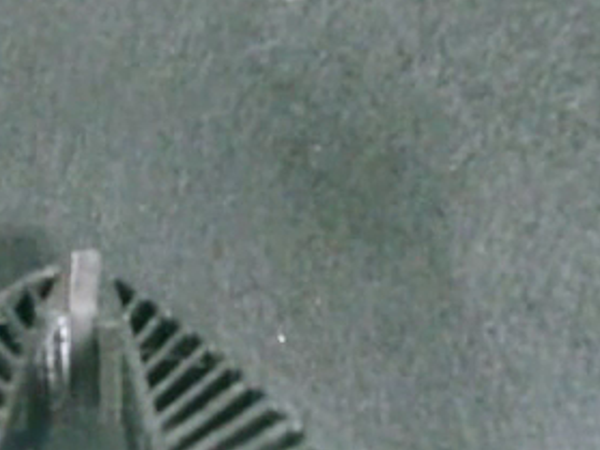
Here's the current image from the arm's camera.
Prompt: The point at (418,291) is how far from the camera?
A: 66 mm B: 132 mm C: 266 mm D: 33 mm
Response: B

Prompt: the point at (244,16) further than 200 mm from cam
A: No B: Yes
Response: A

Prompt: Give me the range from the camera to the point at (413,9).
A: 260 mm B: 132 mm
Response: B

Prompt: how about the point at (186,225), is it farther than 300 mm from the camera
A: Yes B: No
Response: B

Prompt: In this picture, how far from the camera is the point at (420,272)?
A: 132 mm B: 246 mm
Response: A

